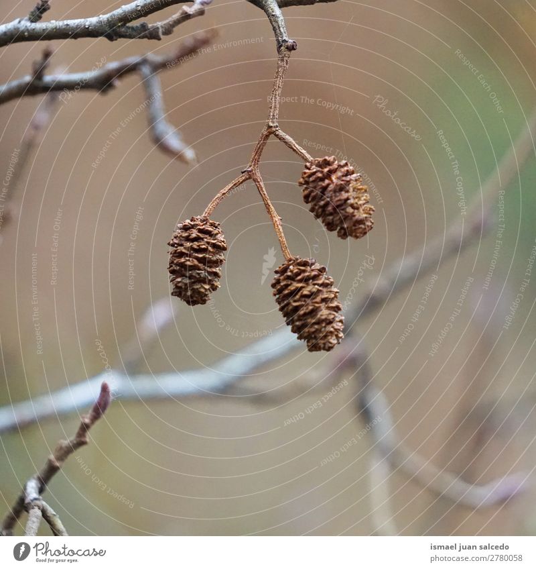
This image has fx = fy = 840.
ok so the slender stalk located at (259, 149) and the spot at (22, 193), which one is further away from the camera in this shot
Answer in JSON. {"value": "spot at (22, 193)"}
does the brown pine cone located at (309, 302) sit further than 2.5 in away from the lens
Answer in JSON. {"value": true}
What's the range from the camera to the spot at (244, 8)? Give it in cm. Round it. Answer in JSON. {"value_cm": 16}
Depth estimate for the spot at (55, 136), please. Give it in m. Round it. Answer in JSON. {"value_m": 0.17}
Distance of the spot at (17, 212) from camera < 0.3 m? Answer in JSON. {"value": true}
